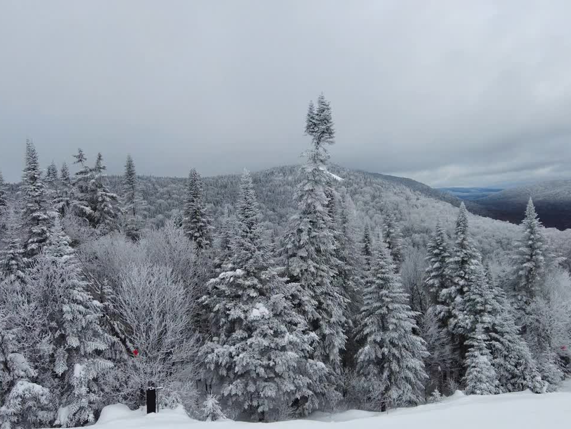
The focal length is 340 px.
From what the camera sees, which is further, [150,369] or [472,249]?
[472,249]

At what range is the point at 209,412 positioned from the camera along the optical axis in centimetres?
1482

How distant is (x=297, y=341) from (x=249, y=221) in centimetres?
720

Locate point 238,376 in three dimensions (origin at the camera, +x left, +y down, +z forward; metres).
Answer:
(2.71, 9.13, 19.11)

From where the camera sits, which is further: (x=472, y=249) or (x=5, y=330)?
(x=472, y=249)

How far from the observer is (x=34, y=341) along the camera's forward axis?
14.6 metres

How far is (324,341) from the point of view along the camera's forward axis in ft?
72.3

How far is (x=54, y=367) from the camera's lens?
570 inches

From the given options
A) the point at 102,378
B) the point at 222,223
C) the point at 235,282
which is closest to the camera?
the point at 102,378

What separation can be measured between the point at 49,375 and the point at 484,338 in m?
27.8

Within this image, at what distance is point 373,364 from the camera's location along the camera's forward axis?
23.4 metres

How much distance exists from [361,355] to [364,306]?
317 centimetres

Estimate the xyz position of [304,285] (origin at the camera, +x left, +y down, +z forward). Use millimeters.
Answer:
(-1142, 4453, 21564)

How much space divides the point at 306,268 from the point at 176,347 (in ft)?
28.7

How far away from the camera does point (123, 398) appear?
54.1 feet

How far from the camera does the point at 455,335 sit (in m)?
30.0

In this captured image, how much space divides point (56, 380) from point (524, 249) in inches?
1372

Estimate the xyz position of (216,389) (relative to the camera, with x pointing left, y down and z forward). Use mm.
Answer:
(4366, 10913, 21015)

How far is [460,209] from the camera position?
30.7 meters

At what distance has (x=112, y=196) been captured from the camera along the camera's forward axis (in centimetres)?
3256

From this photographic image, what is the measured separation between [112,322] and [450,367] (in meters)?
27.4

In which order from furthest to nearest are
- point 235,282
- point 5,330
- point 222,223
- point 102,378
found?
point 222,223 > point 235,282 > point 102,378 > point 5,330

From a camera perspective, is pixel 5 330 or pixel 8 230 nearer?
pixel 5 330
